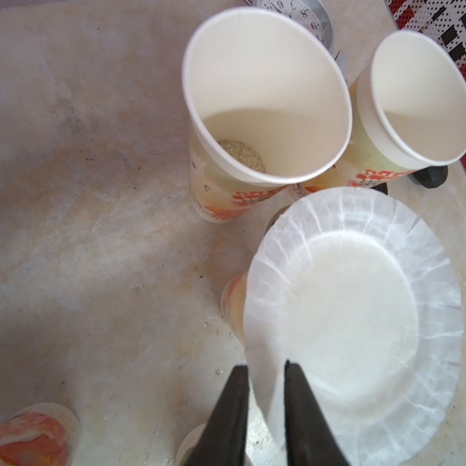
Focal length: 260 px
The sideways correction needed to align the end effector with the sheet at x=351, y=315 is 42 mm right.
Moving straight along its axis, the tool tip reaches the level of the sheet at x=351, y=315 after 33 mm.
